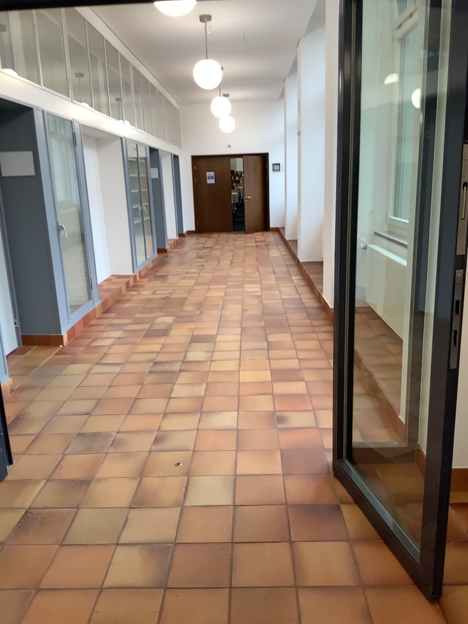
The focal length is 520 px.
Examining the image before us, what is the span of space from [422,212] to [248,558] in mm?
1751

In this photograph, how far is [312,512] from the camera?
2383 millimetres

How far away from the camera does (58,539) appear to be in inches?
89.5

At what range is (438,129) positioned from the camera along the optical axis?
7.50 ft

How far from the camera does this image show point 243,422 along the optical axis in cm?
331

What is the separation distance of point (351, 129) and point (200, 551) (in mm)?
2001

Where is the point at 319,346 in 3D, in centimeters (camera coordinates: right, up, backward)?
(78, -37, -470)

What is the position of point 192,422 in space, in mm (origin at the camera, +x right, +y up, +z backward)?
(-259, -746, -3322)

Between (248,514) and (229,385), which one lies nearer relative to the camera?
(248,514)

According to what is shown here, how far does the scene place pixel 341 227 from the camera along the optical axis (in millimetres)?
2488

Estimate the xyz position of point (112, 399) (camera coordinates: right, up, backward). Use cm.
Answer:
(-86, -67, -369)

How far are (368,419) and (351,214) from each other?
1.37m

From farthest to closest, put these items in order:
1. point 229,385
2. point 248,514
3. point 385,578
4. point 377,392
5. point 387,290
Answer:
point 387,290 > point 229,385 > point 377,392 > point 248,514 > point 385,578

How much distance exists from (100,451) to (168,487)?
0.58 metres

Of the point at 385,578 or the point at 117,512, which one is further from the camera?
the point at 117,512

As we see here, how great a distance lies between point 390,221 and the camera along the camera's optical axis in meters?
4.75

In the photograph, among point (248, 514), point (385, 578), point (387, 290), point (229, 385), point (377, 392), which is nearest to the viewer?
point (385, 578)

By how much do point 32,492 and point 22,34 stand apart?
3535 millimetres

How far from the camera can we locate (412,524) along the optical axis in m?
2.19

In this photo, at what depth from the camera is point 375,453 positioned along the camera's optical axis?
9.22 feet

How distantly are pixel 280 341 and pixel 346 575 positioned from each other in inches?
116

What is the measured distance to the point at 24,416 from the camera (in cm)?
342
